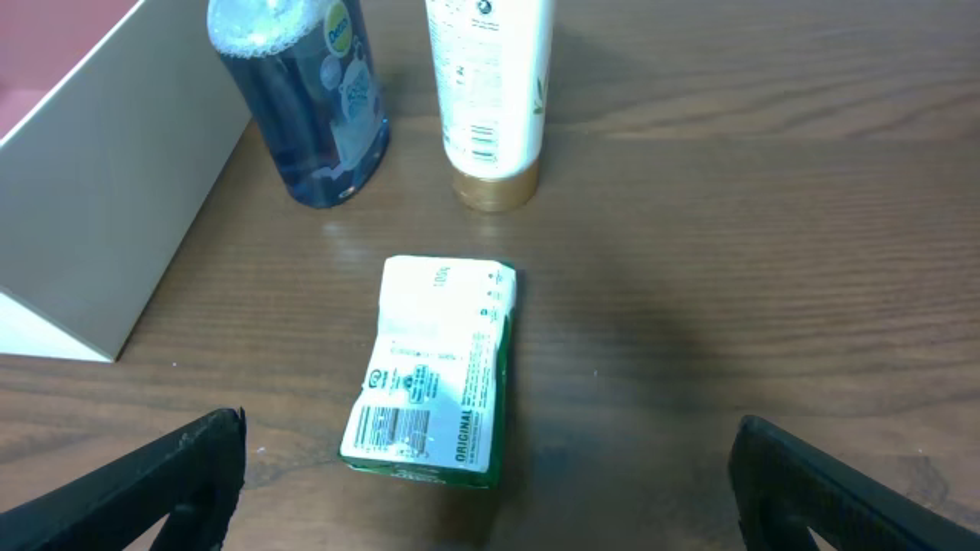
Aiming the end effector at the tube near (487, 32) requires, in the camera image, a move up.
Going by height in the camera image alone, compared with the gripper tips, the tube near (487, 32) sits higher.
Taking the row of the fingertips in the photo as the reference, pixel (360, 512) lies below it.
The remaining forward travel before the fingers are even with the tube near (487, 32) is 5.1 inches.
